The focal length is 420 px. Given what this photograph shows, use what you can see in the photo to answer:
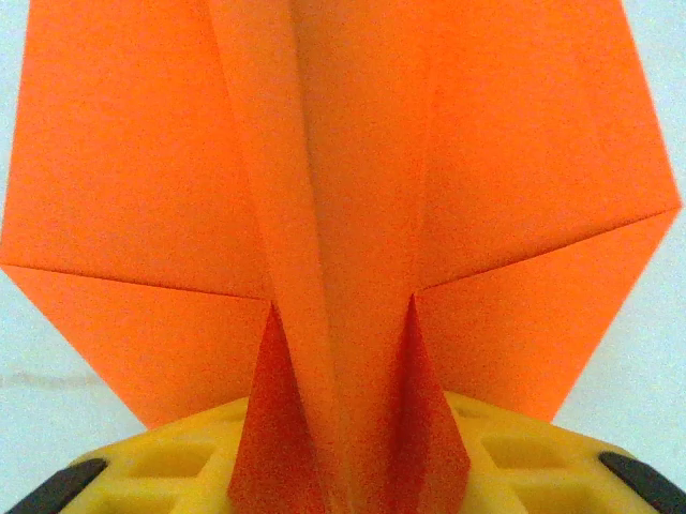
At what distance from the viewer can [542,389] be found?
0.090m

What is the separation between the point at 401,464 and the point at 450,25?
0.292 ft

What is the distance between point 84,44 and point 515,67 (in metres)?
0.086

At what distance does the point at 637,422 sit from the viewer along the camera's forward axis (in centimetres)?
9.7

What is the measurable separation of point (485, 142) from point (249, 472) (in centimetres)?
7.5

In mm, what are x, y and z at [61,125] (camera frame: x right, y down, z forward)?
(-57, -26, 84)

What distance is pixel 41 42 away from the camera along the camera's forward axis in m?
0.082

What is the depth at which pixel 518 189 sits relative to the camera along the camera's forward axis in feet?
0.280

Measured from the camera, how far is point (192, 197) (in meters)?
0.085

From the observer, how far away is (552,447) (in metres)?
0.067

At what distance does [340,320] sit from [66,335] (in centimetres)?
5.8

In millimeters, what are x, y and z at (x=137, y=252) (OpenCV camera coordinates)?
(-42, -1, 86)

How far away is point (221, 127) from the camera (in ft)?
0.274

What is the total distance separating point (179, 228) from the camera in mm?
85

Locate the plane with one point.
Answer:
[354,193]
